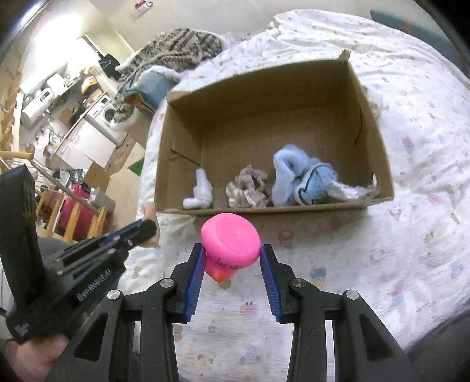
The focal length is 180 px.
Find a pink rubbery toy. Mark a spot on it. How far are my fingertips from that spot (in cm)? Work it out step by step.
Where the fingertips would meet: at (235, 253), depth ≈ 12.9 cm
Pink rubbery toy: at (231, 241), depth ≈ 11.4 cm
Forward = object depth − fingertip depth = 11.4 − 12.9 = -1.5 cm
Right of the fingertips ≈ -0.3 cm
Down from the fingertips ≈ -1.3 cm
Total distance = √(forward² + right² + down²) = √((-1.5)² + (-0.3)² + (-1.3)²) = 2.0 cm
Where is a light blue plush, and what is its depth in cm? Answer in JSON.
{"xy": [303, 179], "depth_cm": 20.5}
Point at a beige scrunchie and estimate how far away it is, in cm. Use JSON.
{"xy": [250, 188], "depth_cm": 24.2}
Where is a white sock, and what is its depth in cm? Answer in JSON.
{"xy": [200, 191], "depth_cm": 28.7}
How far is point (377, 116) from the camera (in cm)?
22.9
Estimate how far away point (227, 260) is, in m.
0.107
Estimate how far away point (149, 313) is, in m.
0.055
